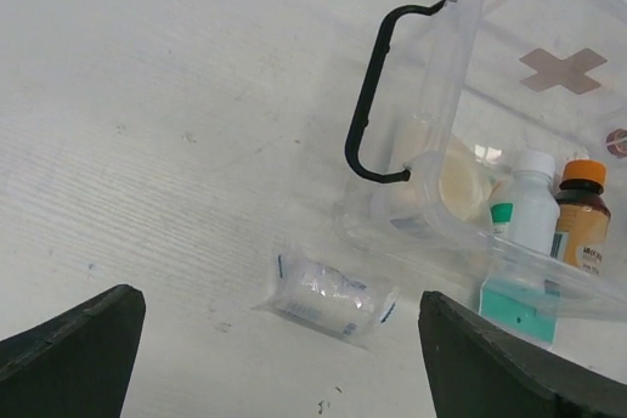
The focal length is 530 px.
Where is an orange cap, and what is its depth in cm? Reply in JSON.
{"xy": [583, 169], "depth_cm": 38.8}
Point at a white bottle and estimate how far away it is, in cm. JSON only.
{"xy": [523, 203], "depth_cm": 36.0}
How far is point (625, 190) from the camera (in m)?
0.442
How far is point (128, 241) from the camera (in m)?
0.315
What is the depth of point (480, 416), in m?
0.099
